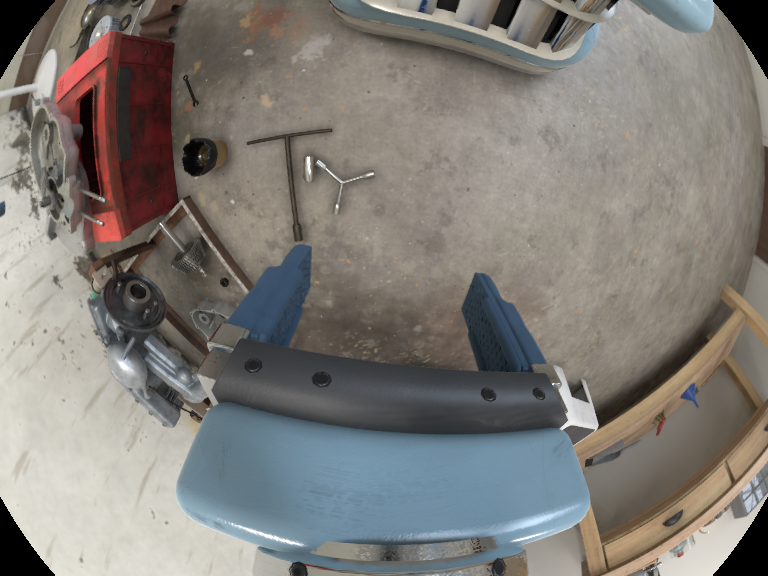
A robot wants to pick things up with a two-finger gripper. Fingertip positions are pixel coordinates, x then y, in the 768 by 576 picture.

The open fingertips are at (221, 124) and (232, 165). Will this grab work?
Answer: No

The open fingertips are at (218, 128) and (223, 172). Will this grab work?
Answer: No

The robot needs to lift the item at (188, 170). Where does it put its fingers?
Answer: [[209, 133], [213, 174]]

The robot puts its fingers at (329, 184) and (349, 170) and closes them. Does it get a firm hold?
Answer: Yes

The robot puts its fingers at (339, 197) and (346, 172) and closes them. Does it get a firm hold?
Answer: No

